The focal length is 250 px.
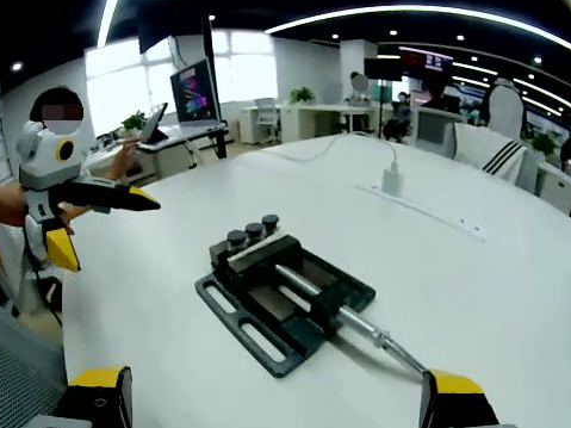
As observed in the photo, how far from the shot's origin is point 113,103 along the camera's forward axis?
3252mm

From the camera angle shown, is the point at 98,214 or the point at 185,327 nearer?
the point at 185,327

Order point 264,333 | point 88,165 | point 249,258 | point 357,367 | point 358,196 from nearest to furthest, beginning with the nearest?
point 357,367 → point 264,333 → point 249,258 → point 358,196 → point 88,165

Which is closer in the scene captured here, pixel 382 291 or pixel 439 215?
pixel 382 291

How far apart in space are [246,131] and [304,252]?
453.1 cm

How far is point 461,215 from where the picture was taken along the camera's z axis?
40.4 cm

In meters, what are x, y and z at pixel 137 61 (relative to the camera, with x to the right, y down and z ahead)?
(-2.428, -2.768, 3.236)

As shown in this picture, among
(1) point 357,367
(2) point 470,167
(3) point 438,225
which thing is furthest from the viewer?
(2) point 470,167

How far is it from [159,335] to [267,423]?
0.443 ft

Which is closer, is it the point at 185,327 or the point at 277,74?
the point at 185,327

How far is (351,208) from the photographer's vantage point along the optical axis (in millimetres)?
428

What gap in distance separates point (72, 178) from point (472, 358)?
472 millimetres

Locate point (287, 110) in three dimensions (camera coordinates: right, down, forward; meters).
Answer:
(0.057, -1.688, 3.862)

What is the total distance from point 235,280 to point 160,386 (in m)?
0.122

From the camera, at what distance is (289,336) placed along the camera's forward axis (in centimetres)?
18.6

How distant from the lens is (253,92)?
14.960 ft

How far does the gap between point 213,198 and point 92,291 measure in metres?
0.298

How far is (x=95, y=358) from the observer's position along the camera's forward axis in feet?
0.543

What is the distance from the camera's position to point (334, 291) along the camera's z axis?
0.195 metres

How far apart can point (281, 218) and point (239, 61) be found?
15.934 feet

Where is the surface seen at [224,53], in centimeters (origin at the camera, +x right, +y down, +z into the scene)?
(-105.2, -306.5, 394.9)

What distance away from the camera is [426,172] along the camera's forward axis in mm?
636

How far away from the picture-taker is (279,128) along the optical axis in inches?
171.90
